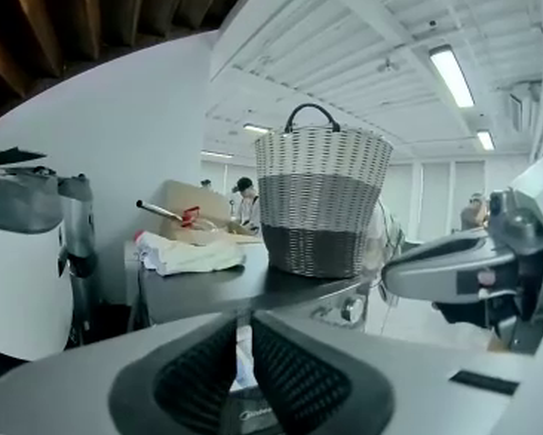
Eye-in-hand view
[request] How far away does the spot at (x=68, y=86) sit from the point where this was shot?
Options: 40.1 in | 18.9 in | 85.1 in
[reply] 40.1 in
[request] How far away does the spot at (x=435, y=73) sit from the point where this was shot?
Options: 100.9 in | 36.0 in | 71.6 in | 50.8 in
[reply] 71.6 in
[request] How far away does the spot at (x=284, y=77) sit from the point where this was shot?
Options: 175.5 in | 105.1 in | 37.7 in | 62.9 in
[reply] 105.1 in
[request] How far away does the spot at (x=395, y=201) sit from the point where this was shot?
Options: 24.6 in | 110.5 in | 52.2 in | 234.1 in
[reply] 234.1 in
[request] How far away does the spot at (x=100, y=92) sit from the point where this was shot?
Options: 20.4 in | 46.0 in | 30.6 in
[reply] 46.0 in
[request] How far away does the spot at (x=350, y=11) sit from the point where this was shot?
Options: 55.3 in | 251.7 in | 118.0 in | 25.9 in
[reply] 55.3 in
